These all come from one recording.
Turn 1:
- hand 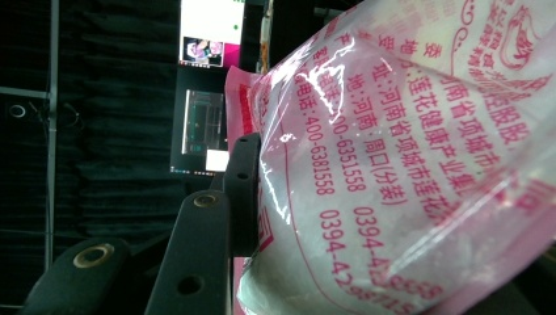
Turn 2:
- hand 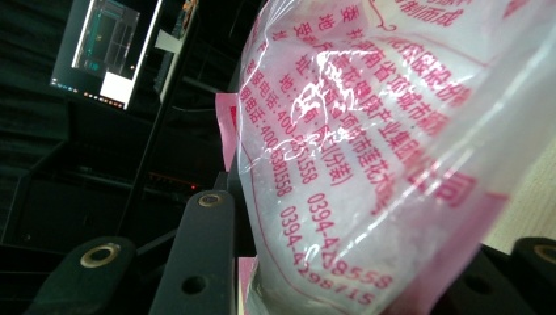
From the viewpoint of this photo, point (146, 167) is 1.1 m away.
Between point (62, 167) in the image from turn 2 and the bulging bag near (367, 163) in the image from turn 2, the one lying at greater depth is point (62, 167) in the image from turn 2.
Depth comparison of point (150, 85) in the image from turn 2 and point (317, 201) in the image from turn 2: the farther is point (150, 85) in the image from turn 2.
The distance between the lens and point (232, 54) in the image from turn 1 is 1.7 m.
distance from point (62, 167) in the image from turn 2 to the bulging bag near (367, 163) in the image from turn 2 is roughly 1.9 m
